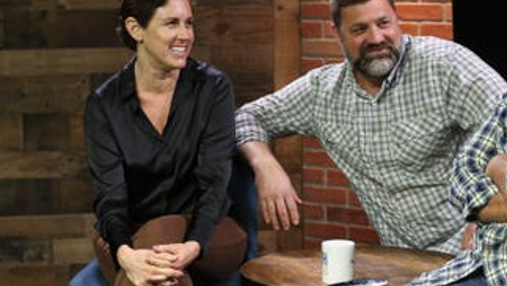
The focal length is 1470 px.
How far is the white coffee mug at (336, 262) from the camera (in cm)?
365.8
